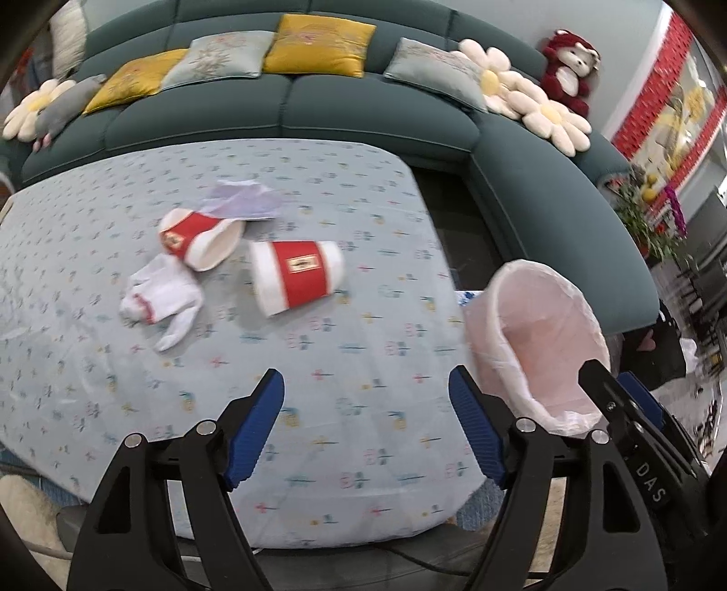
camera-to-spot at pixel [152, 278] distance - 9 inches
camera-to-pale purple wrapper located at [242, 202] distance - 12 inches
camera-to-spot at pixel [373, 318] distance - 12 inches
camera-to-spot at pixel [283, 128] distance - 30 inches
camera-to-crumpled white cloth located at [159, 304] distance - 9 inches
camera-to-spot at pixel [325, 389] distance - 10 inches
